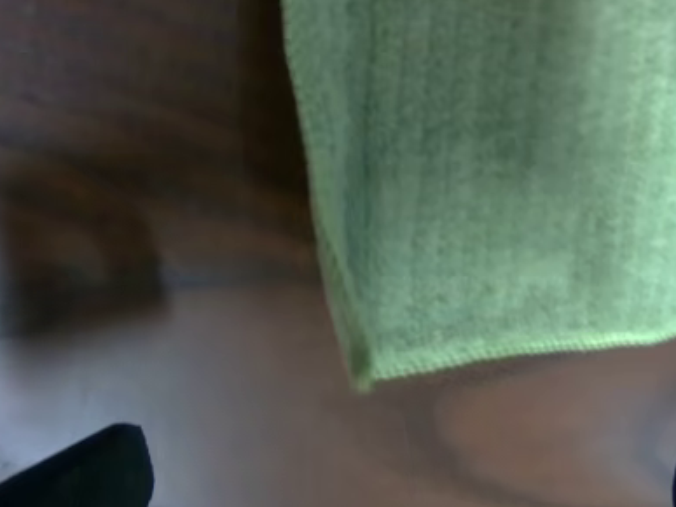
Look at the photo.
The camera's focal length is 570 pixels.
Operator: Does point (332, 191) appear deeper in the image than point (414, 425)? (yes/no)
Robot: No
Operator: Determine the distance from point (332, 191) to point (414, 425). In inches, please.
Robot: Roughly 3 in
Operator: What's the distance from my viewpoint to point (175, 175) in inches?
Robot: Roughly 5 in
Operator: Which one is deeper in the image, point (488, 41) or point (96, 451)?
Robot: Point (488, 41)
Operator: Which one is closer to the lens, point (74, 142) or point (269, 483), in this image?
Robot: Point (74, 142)
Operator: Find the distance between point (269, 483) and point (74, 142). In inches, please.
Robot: Roughly 4 in
